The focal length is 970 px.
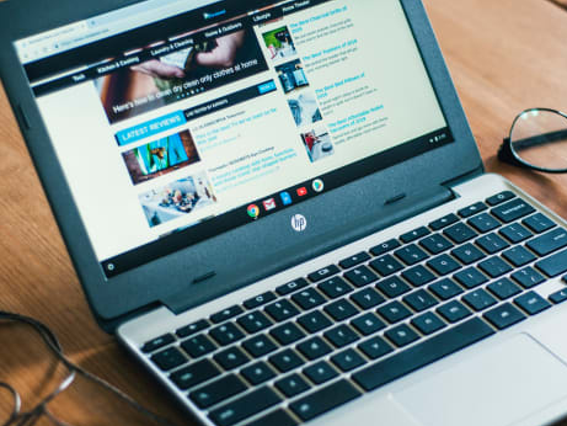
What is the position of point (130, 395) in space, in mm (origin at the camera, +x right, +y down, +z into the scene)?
(-122, 146, 778)

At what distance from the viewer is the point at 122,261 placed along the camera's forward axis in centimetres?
80

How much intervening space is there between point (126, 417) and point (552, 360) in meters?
0.34

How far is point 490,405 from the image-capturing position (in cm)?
73

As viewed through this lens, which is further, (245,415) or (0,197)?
(0,197)

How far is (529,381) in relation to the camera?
75 cm

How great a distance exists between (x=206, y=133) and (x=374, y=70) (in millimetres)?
179

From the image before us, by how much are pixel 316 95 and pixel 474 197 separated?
0.18m

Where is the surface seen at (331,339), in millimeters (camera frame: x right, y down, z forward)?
(39, 101, 776)

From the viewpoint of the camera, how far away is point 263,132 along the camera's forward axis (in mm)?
854

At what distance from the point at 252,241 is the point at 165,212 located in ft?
0.27

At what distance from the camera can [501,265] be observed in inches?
33.1

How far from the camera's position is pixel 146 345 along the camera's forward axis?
779 mm

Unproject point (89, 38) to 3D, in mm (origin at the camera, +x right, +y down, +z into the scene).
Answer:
(-160, -143, 805)

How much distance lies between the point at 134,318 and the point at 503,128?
47 centimetres

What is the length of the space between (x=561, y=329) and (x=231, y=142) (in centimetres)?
32

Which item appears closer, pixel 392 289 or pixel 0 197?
pixel 392 289

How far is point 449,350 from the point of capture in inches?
30.2

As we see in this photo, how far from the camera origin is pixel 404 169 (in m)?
0.91

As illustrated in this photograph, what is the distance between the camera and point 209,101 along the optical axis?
835 mm
